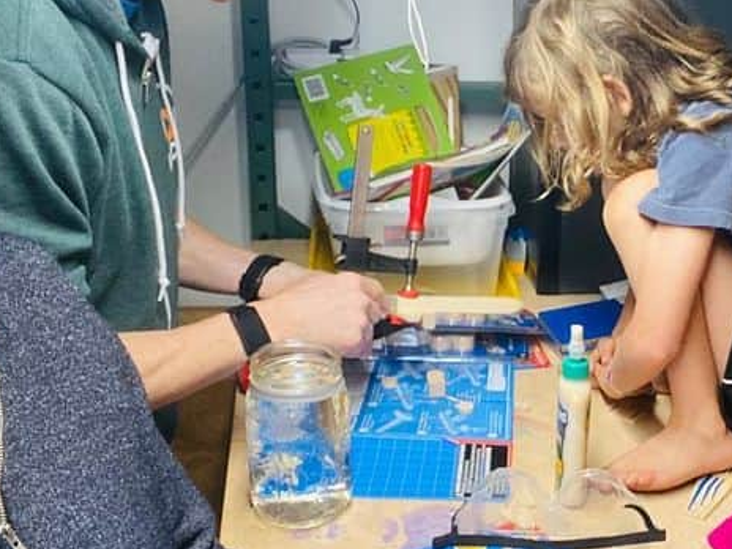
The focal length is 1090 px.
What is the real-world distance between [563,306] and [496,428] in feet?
1.31

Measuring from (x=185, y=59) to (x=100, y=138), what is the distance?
0.76 meters

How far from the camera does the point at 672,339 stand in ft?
3.85

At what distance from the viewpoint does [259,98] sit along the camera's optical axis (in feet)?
6.32

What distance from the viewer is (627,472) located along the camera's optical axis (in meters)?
1.11

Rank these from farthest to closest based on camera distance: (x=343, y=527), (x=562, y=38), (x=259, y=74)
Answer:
(x=259, y=74)
(x=562, y=38)
(x=343, y=527)

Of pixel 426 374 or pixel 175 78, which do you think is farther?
pixel 175 78

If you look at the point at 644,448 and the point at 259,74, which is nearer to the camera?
the point at 644,448

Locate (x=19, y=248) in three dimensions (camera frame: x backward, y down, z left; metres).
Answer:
(-0.90, -0.02, 0.26)

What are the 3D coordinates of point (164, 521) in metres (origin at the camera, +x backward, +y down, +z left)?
(-0.88, 0.19, 0.15)

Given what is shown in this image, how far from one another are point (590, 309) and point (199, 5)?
83cm

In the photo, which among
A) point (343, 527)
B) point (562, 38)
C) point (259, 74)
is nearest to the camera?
point (343, 527)

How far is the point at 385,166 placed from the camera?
175 cm

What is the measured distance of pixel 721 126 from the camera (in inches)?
48.1

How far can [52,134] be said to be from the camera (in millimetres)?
1085

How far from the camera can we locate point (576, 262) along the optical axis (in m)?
1.60

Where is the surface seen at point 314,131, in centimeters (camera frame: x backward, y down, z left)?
(-179, -23, 8)

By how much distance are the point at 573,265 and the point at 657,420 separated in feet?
1.28

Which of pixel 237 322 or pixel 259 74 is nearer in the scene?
pixel 237 322

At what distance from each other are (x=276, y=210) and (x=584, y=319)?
0.70m

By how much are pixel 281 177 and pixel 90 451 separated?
122cm

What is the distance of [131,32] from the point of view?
1.26 metres

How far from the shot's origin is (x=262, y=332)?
1211 millimetres
